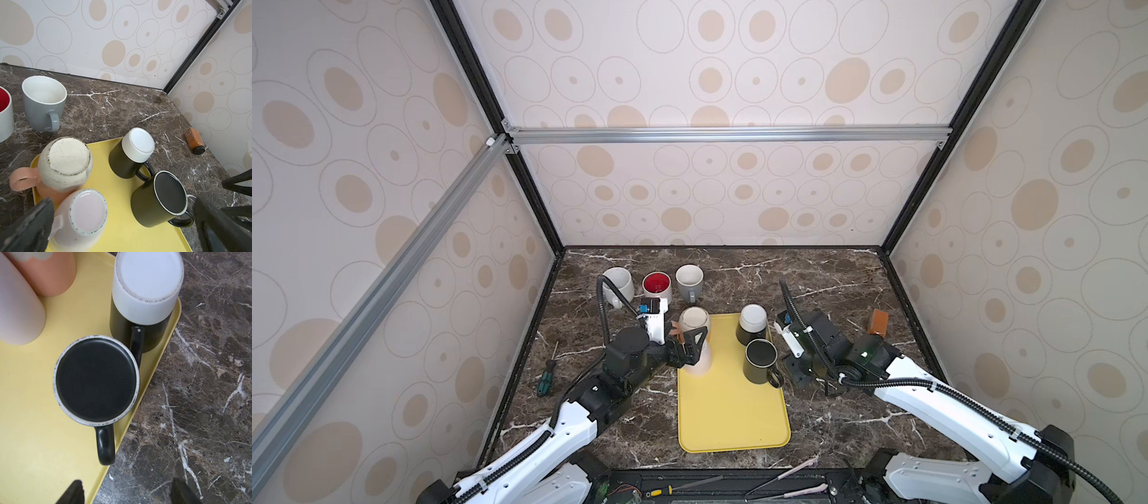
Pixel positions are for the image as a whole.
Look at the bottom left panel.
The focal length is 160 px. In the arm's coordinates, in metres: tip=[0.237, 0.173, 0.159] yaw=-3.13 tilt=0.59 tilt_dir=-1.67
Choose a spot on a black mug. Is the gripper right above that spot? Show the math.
Black mug: pixel (95, 382)
Spot straight below the gripper: (119, 444)
Gap right in the image: about -0.024 m
Gap up in the image: about 0.066 m
Image right, in the arm's axes = (cos(yaw), sin(yaw)) = (cos(-3.13), sin(-3.13)) = (-1.000, -0.012)
Image up, in the arm's axes = (-sin(yaw), cos(yaw)) = (0.012, -1.000)
Move = gap right * image right + gap up * image up = -0.024 * (-1.000, -0.012) + 0.066 * (0.012, -1.000) = (0.025, -0.066) m
Target = tip + move = (0.237, 0.173) + (0.025, -0.066) = (0.262, 0.107) m
Distance to move = sqrt(0.025^2 + (-0.066)^2) = 0.071 m
Lined up (within 0.02 m)? 0.071 >= 0.02, so no
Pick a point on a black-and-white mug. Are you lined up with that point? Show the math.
Black-and-white mug: pixel (147, 275)
Spot straight below the gripper: (119, 444)
Gap right in the image: about 0.024 m
Gap up in the image: about 0.164 m
Image right, in the arm's axes = (cos(yaw), sin(yaw)) = (cos(-3.13), sin(-3.13)) = (-1.000, -0.012)
Image up, in the arm's axes = (-sin(yaw), cos(yaw)) = (0.012, -1.000)
Move = gap right * image right + gap up * image up = 0.024 * (-1.000, -0.012) + 0.164 * (0.012, -1.000) = (-0.022, -0.164) m
Target = tip + move = (0.237, 0.173) + (-0.022, -0.164) = (0.215, 0.009) m
Distance to move = sqrt((-0.022)^2 + (-0.164)^2) = 0.165 m
Lined up (within 0.02 m)? 0.165 >= 0.02, so no
